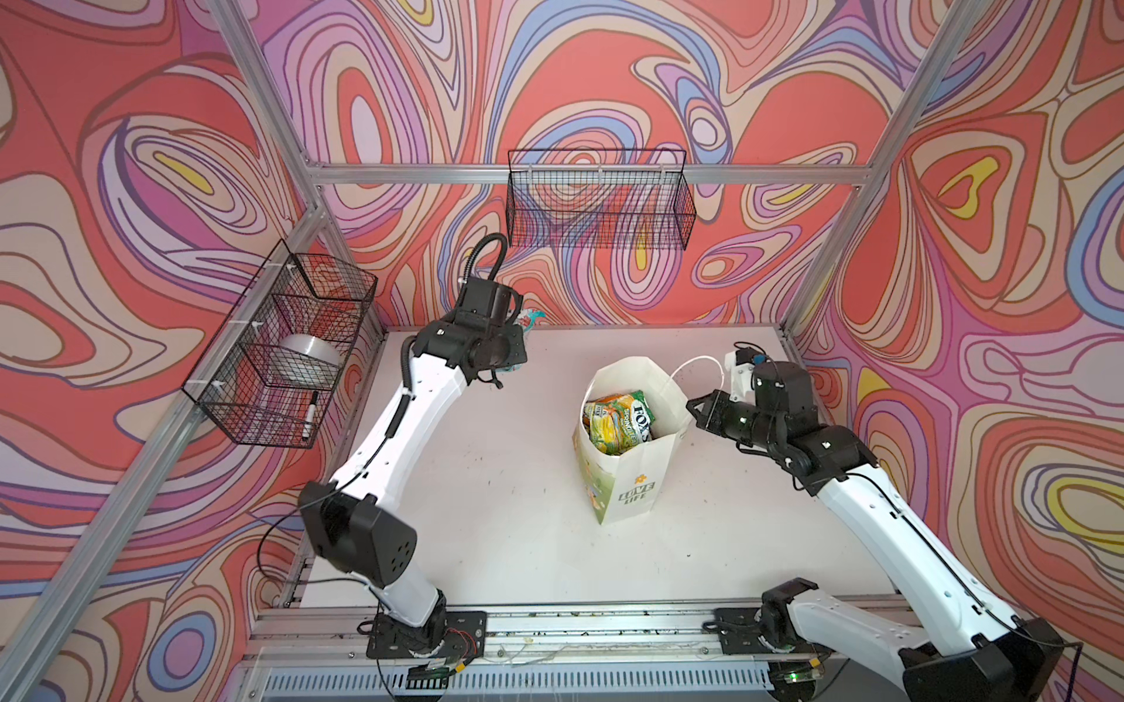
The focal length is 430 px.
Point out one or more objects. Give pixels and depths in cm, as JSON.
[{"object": "silver tape roll", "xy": [312, 349], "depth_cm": 74.6}, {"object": "aluminium base rail", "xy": [293, 649], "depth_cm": 73.5}]
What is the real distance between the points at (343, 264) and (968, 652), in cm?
103.0
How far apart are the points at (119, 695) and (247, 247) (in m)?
0.660
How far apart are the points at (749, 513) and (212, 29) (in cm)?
130.6
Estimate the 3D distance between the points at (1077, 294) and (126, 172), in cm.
124.5
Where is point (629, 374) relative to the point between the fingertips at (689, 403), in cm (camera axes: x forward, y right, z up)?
6.3, -9.8, 5.1
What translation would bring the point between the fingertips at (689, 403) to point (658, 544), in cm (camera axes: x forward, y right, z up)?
8.9, -3.5, -28.9
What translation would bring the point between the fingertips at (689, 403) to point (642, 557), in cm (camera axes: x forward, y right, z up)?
7.5, -7.0, -30.8
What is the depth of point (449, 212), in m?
1.008
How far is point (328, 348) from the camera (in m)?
0.748
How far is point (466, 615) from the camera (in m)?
0.759
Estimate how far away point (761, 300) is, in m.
1.228
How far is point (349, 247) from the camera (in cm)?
106.0
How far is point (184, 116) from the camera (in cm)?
64.5
